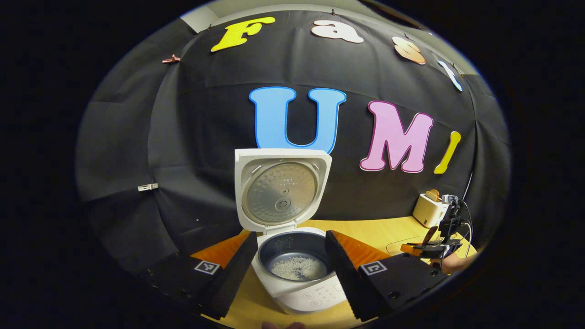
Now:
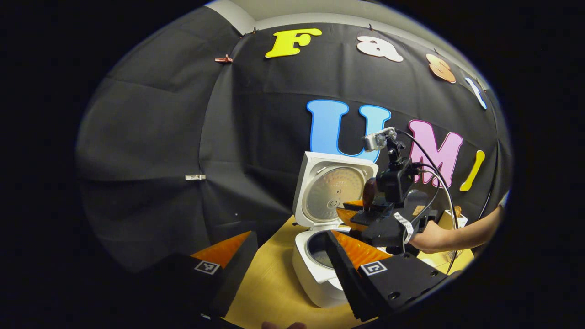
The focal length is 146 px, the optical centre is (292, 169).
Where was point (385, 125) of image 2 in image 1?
[339, 108]
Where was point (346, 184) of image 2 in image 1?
[293, 181]
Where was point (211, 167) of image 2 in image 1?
[162, 174]
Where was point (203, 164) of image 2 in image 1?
[153, 172]
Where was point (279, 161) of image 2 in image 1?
[227, 160]
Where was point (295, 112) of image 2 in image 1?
[239, 104]
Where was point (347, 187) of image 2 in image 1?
[296, 185]
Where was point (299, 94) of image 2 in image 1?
[241, 85]
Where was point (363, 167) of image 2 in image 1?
[312, 160]
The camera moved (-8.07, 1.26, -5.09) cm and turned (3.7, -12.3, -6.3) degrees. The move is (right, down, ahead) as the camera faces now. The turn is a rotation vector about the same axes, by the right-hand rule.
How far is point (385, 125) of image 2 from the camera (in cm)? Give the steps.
In image 1: (339, 108)
Lens distortion: too large to triangulate
Depth by eye: about 47.1 cm
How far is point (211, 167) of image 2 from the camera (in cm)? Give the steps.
In image 1: (162, 174)
Lens distortion: too large to triangulate
Depth by eye: about 64.6 cm
